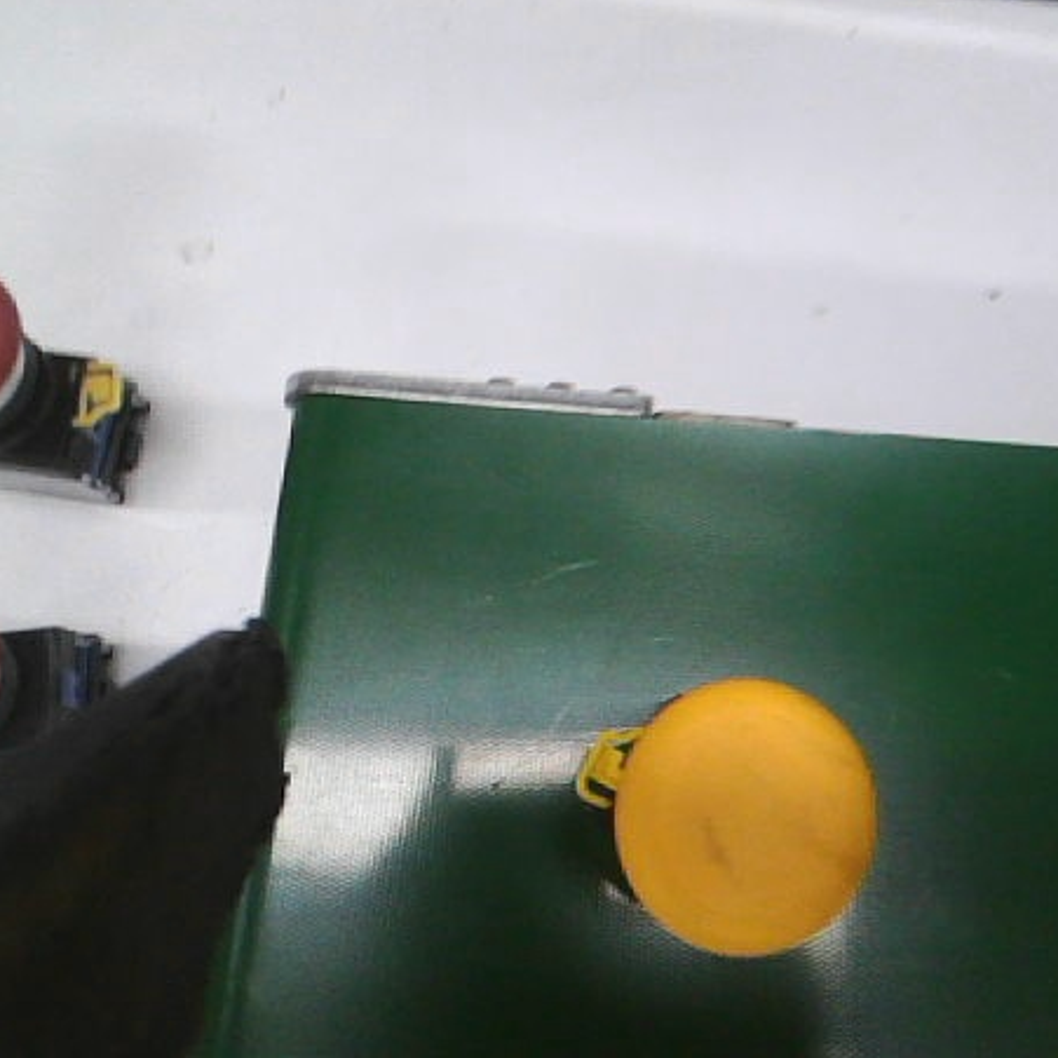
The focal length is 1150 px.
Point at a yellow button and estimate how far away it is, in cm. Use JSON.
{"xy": [747, 812], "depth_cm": 15.1}
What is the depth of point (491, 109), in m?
0.350
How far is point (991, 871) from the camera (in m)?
0.234
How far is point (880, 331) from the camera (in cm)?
34.2
